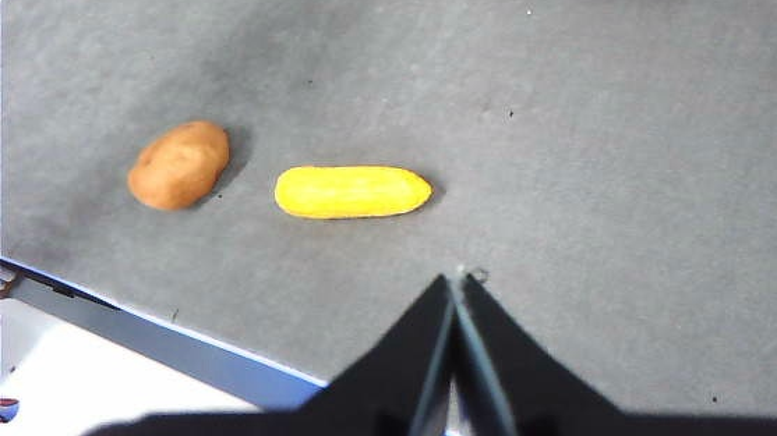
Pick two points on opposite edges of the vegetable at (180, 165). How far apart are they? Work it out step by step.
True span ≈ 6.7 cm
Opposite edges: (160, 135), (202, 198)
Span in the image = √((202 - 160)² + (198 - 135)²) = 76 px
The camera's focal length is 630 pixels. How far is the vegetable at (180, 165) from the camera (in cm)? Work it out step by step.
Distance = focal length × true span / span in the image = 630 × 6.7 / 76 = 55.5 cm
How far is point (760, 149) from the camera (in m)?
0.47
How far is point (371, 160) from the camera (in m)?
0.56
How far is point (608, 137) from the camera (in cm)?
50.5
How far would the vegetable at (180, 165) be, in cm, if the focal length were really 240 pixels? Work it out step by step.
Distance = focal length × true span / span in the image = 240 × 6.7 / 76 = 21.2 cm
